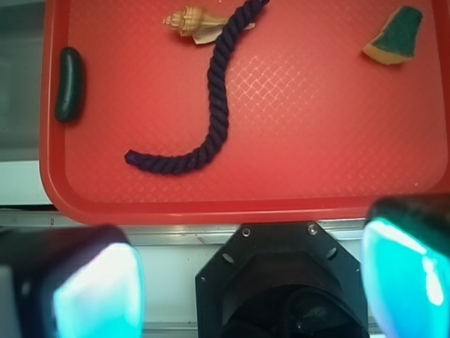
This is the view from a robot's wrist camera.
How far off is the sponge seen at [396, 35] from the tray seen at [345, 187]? Approx. 15.4 centimetres.
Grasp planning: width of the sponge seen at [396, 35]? Approx. 4.0 centimetres.
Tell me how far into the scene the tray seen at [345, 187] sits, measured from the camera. Approx. 29.1 centimetres.
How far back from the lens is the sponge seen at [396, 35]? Approx. 29.1 centimetres.
